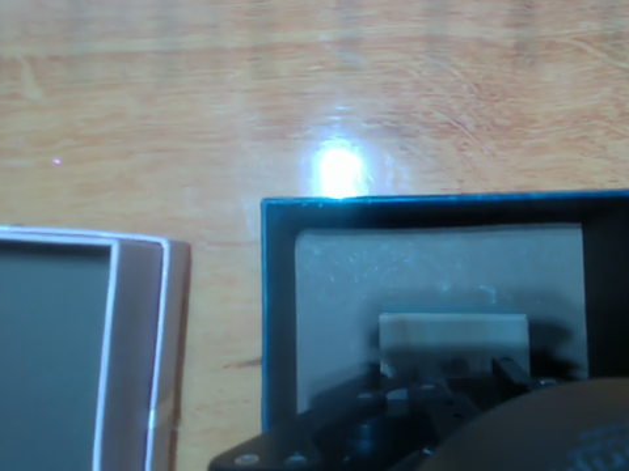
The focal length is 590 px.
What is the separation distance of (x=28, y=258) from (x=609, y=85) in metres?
0.302

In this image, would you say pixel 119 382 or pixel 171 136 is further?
pixel 171 136

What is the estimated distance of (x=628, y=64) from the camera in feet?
0.958

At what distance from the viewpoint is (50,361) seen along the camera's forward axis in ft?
0.983

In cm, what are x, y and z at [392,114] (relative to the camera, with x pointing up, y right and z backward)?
(6.2, 4.0, -30.0)

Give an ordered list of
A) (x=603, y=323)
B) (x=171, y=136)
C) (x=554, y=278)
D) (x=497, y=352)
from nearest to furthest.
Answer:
1. (x=497, y=352)
2. (x=603, y=323)
3. (x=554, y=278)
4. (x=171, y=136)

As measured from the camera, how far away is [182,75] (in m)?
0.308

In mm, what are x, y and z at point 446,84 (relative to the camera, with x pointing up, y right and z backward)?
(77, 67, -298)

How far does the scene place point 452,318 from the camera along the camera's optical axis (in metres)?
0.225

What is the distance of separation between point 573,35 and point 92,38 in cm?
24.5

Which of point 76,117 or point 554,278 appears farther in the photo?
point 76,117

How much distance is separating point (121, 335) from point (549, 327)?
7.64 inches

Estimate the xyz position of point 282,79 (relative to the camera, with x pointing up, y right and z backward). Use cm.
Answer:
(8.0, -1.6, -30.5)

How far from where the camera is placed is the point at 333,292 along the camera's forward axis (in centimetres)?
29.1

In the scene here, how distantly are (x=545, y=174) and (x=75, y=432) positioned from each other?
26.3cm

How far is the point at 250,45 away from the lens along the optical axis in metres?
0.307

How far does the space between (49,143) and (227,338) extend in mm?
133

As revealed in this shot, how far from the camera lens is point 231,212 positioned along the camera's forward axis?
0.303 meters

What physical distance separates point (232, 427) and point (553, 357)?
161 millimetres

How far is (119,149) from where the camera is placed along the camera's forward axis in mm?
309

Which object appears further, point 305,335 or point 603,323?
point 305,335

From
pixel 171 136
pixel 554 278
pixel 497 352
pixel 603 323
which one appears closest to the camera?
pixel 497 352

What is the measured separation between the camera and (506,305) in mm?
283
